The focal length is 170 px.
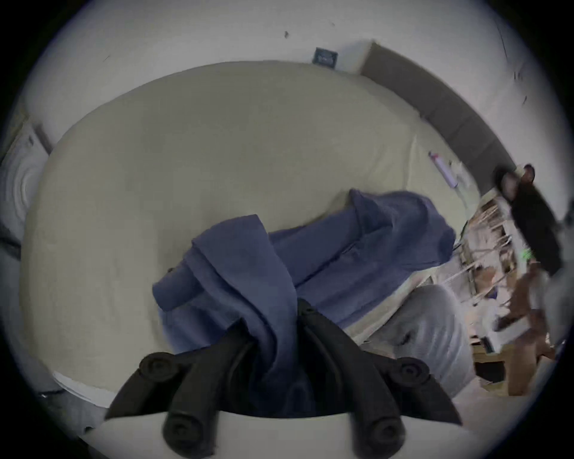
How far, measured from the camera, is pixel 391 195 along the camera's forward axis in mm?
267

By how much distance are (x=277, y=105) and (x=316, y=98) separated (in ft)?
0.486

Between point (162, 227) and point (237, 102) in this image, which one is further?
point (237, 102)

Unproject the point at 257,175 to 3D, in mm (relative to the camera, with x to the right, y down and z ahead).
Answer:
(-41, -77, 226)

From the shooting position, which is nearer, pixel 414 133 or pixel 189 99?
pixel 189 99

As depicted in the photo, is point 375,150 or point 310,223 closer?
point 310,223

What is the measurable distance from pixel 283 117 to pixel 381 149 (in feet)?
0.784

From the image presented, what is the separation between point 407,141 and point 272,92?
1.435 ft

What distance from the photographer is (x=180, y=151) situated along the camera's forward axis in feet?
0.713

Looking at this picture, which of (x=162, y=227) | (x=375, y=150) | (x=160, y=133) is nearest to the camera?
(x=162, y=227)

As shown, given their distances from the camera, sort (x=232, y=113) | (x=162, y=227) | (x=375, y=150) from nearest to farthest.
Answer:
(x=162, y=227), (x=232, y=113), (x=375, y=150)

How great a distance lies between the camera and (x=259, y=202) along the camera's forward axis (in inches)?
8.26

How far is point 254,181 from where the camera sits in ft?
0.724

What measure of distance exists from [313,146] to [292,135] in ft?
0.145

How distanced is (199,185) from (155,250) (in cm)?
10.2

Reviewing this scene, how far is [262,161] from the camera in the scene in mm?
238

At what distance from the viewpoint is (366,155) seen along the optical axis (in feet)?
1.015

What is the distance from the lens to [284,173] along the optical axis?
9.34 inches

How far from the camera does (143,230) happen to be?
0.533 ft

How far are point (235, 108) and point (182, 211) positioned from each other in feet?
0.843

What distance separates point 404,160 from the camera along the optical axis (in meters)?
0.353

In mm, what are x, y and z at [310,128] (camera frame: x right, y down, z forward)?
(46, -204, 300)

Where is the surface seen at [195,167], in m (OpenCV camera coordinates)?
(-0.133, -0.090, 0.211)
